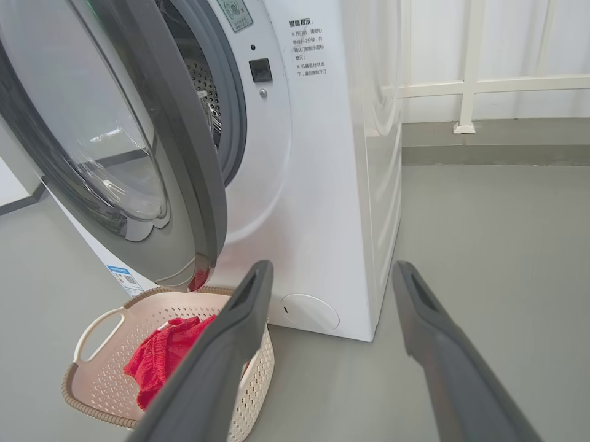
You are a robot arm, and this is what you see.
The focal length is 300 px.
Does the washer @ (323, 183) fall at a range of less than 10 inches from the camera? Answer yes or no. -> no
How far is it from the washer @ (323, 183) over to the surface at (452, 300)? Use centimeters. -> 39.4 centimeters
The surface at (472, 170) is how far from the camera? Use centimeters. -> 91.4 centimeters
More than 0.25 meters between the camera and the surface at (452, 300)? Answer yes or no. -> yes
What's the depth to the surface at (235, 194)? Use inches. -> 16.8 inches
